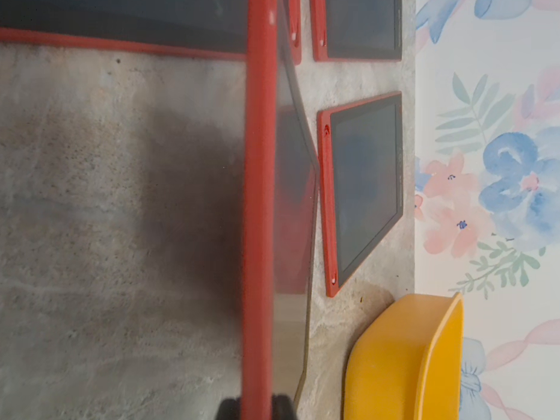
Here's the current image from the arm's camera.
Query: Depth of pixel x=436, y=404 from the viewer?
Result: Pixel x=436, y=404 sits about 54.8 centimeters away.
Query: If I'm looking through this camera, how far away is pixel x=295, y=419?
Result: Around 8.7 centimeters.
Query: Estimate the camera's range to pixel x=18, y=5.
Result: 11.8 centimeters or so.
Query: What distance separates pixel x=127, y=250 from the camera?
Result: 16.5 centimeters.
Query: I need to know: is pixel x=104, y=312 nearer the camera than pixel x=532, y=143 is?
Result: yes
